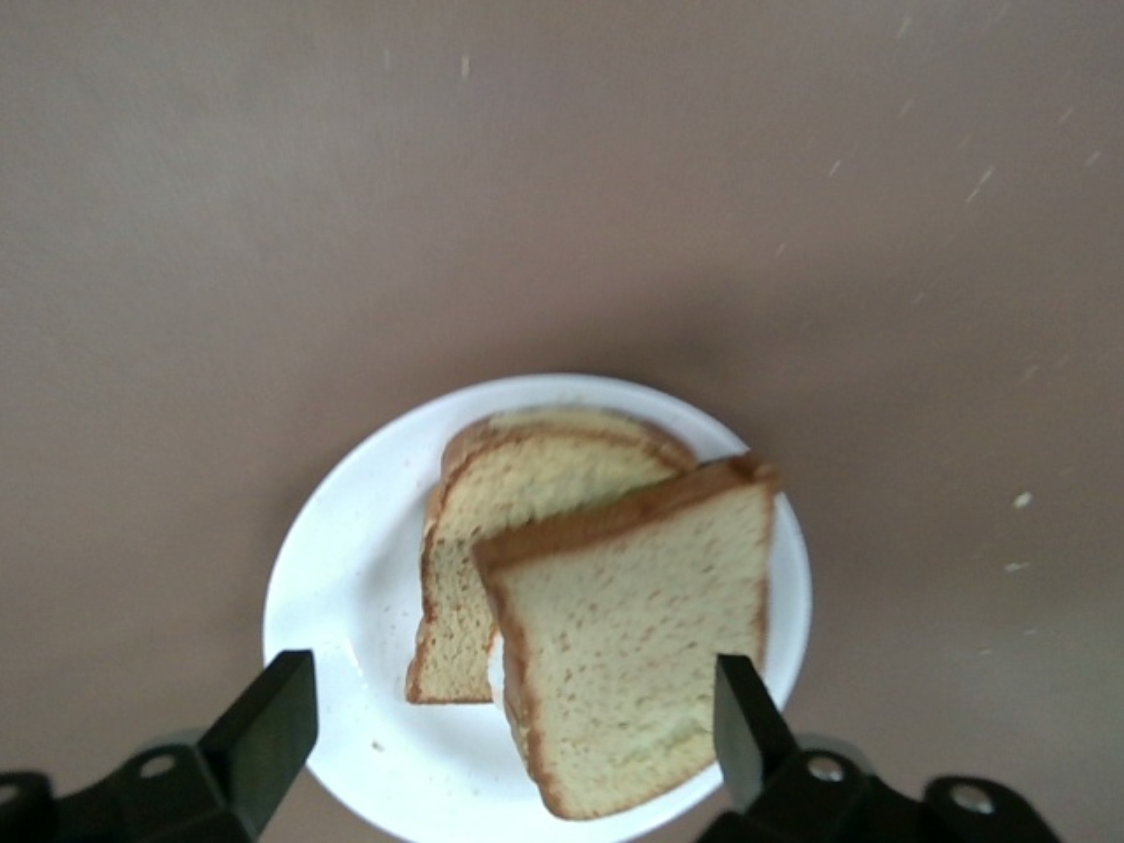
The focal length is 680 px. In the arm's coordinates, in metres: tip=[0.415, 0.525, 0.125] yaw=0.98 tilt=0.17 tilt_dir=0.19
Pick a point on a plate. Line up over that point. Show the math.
Plate: pixel (343, 599)
Spot straight below the gripper: (508, 557)
Offset right in the image ~ -0.065 m
Offset up in the image ~ -0.035 m
Image right, in the arm's axes = (cos(yaw), sin(yaw)) = (cos(0.98), sin(0.98)) = (0.557, 0.830)
Image up, in the arm's axes = (-sin(yaw), cos(yaw)) = (-0.830, 0.557)
Move = offset right * image right + offset up * image up = -0.065 * (0.557, 0.830) + (-0.035) * (-0.830, 0.557) = (-0.007, -0.073) m
New position = tip + move = (0.415, 0.525) + (-0.007, -0.073) = (0.408, 0.452) m
Distance to move = sqrt((-0.007)**2 + (-0.073)**2) = 0.073 m
Lined up already (within 0.02 m)? 0.073 >= 0.02, so no
